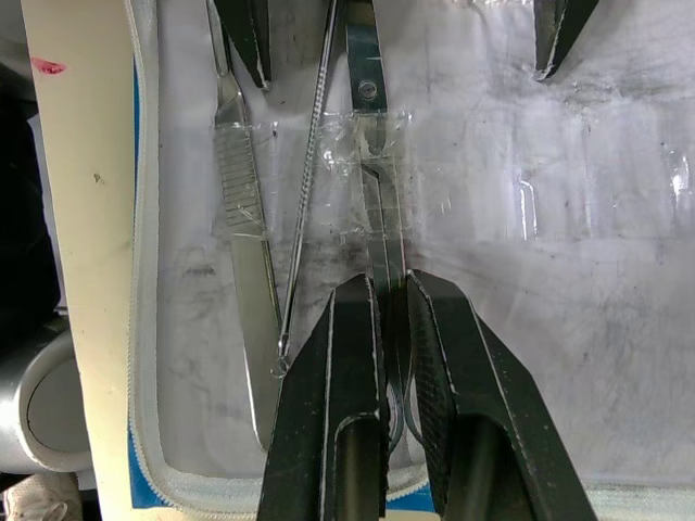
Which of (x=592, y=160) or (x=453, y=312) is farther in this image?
(x=592, y=160)

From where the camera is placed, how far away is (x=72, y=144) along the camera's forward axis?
120 millimetres

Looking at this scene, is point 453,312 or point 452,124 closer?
point 453,312

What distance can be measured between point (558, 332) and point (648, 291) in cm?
2.6

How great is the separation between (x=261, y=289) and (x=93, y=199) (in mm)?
56

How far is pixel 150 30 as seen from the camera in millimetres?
116

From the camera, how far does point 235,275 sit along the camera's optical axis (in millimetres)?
114

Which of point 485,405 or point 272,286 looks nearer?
point 485,405

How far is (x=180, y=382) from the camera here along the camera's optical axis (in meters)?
0.119

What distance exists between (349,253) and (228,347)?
0.141 feet

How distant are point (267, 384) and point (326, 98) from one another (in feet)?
0.257

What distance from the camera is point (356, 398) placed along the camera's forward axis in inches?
2.39

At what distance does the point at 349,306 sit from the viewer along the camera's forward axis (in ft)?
0.268

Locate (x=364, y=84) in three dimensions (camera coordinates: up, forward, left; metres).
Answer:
(0.046, 0.112, -0.005)

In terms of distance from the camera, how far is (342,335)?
2.83 inches

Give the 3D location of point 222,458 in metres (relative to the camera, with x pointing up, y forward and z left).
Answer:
(-0.057, 0.120, 0.036)

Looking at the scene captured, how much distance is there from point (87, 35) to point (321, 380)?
11.9 cm

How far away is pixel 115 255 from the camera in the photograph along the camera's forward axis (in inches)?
4.75

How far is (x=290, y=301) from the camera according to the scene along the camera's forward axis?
113 millimetres

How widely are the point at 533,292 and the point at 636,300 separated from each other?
2.8 cm

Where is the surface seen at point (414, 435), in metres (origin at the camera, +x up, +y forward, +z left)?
(-0.042, 0.101, -0.016)
